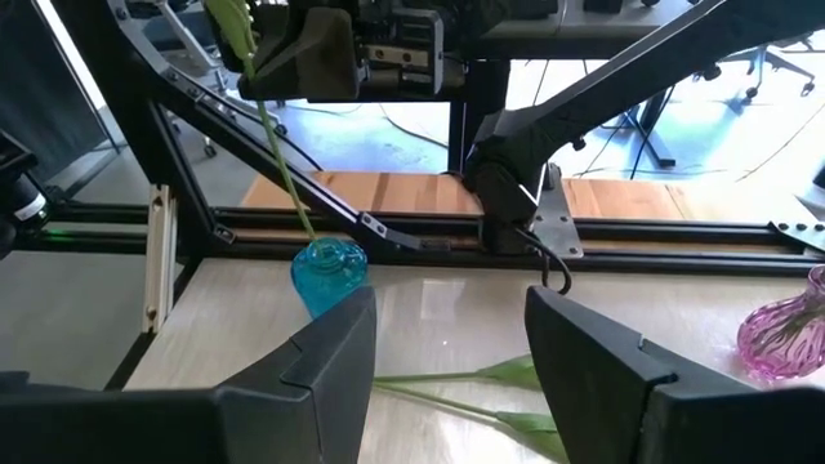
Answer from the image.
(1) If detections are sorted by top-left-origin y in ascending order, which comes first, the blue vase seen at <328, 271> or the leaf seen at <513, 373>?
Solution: the blue vase
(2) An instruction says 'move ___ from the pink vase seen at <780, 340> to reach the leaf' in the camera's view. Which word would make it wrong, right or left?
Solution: right
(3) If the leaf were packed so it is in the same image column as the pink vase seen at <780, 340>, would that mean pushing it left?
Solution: no
